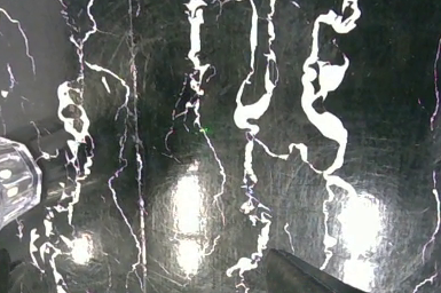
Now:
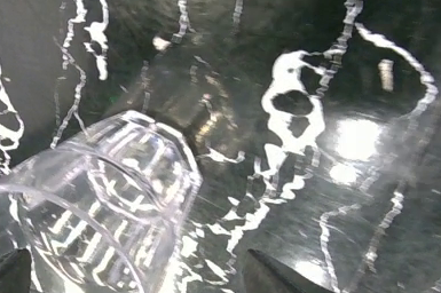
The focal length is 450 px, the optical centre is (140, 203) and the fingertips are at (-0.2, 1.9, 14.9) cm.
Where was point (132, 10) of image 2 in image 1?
out of view
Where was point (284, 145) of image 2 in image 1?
[75, 139]
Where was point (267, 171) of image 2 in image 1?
[72, 158]
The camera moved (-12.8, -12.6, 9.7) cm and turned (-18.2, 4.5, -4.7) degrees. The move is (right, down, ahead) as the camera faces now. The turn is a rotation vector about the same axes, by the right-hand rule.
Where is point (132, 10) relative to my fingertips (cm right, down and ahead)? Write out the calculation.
In image 1: out of view, so can't triangulate
Estimated depth: about 19.3 cm
Right of the camera = (x - centre x) * depth / focal length = (132 - 140) * 19.3 / 450 = -0.3 cm
Down from the camera = (y - centre y) * depth / focal length = (10 - 203) * 19.3 / 450 = -8.3 cm
From the fingertips = (right, down, depth) - fingertips = (-0.3, -8.3, 19.3) - (-0.2, 1.9, 14.9) = (-0.1, -10.2, 4.4) cm
Would the fingertips close on that exact spot? no
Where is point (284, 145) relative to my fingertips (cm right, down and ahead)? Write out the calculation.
In image 1: (75, 139)
Lens distortion: small
Corrected for the turn = (75, 139) rotated by (18.2, -4.5, 4.7) degrees = (42, -29)
Parallax in x = 42 - 284 = -242 px
Pixels from centre = 42 - 140 = -98 px
Depth = (focal length * move right - pixels from centre * move ahead) / parallax = (450 * (-12.8) - (-98) * 9.7) / (-242) = (-5760 - (-950.6)) / (-242) = -4809.4 / (-242) = 19.9 cm
Right of the camera = (x - centre x) * depth / focal length = (284 - 140) * 19.9 / 450 = 6.4 cm
Down from the camera = (y - centre y) * depth / focal length = (145 - 203) * 19.9 / 450 = -2.6 cm
From the fingertips = (right, down, depth) - fingertips = (6.4, -2.6, 19.9) - (-0.2, 1.9, 14.9) = (6.6, -4.5, 5.0) cm
Would the fingertips close on that exact spot? no
